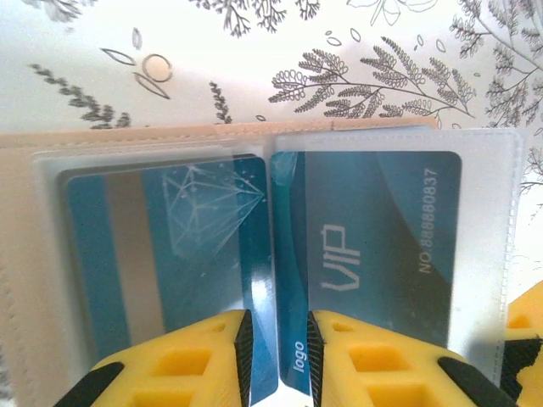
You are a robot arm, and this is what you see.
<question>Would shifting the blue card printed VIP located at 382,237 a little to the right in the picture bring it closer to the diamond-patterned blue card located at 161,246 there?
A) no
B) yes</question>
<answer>A</answer>
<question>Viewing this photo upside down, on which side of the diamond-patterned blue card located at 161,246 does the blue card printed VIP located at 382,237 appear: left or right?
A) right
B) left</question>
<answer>B</answer>
